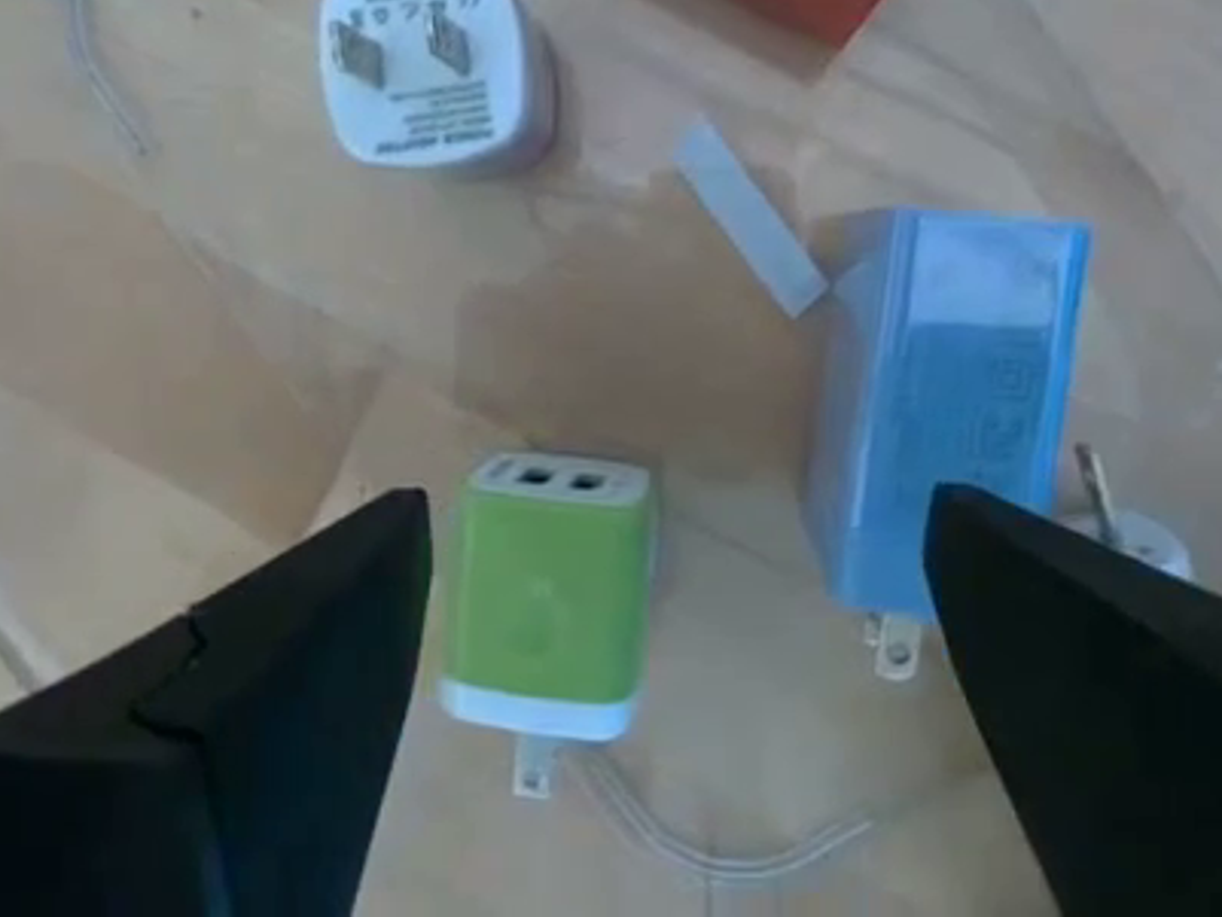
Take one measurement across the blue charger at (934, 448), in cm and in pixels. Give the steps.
True size ~ 5.6 cm
Endpoints: (912, 619), (965, 211)
Apparent size = sqrt((965 - 912)**2 + (619 - 211)**2) = 411 px
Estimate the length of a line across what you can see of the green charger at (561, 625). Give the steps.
True size ~ 3.2 cm
Endpoints: (445, 616), (646, 633)
Apparent size = sqrt((646 - 445)**2 + (633 - 616)**2) = 202 px
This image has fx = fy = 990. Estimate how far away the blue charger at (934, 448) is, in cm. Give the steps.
Depth = focal length * true size / apparent size = 990 * 5.6 / 411 = 13.5 cm
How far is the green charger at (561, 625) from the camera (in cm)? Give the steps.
Depth = focal length * true size / apparent size = 990 * 3.2 / 202 = 15.7 cm
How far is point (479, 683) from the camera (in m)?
0.155
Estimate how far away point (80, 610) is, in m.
0.204
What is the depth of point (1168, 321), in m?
0.174
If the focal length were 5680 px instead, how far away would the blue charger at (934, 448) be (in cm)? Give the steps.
Depth = focal length * true size / apparent size = 5680 * 5.6 / 411 = 77.4 cm
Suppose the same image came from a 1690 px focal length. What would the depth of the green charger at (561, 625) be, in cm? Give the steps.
Depth = focal length * true size / apparent size = 1690 * 3.2 / 202 = 26.8 cm
